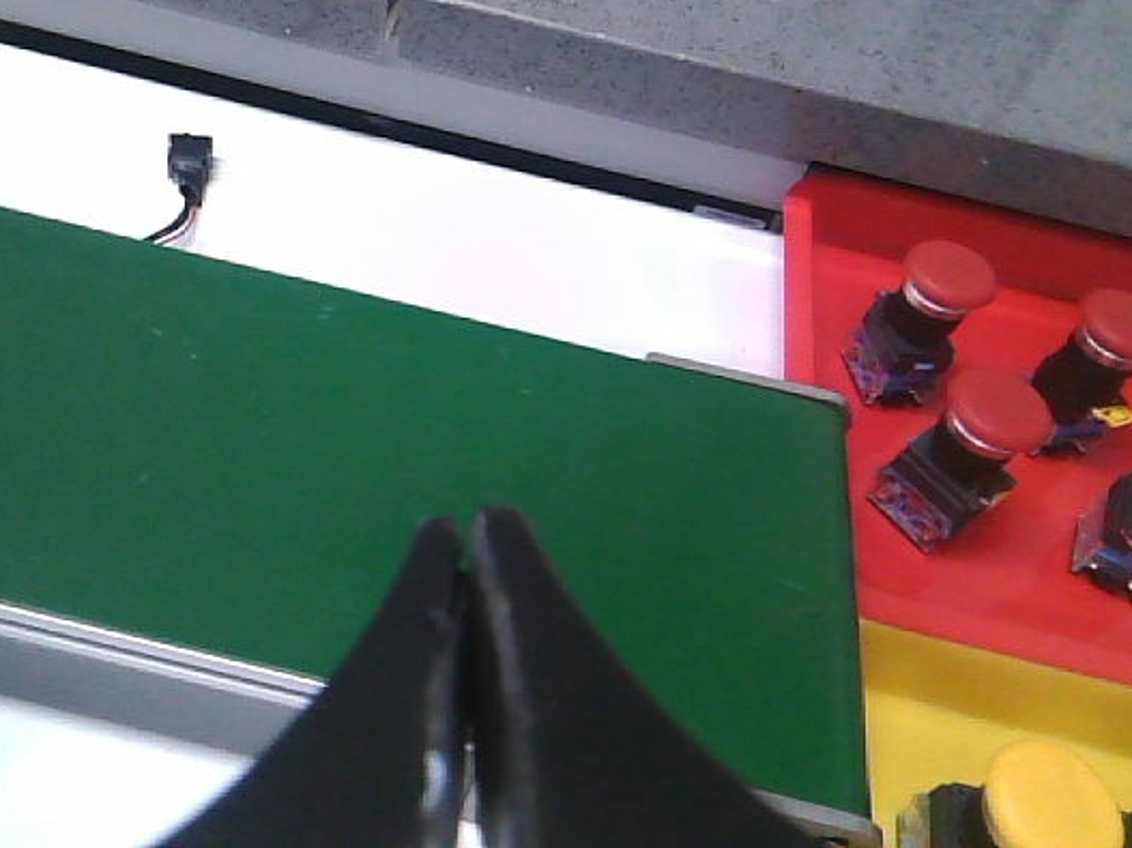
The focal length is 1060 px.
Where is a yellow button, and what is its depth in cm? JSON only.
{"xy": [1045, 799], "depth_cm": 29.6}
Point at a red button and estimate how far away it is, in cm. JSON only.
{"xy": [946, 269], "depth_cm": 43.7}
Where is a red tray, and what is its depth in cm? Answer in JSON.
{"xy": [997, 589], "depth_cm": 42.5}
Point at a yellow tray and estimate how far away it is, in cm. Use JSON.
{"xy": [946, 703], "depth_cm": 38.7}
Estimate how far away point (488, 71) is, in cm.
51.8
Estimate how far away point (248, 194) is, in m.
0.528
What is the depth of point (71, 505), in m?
0.327
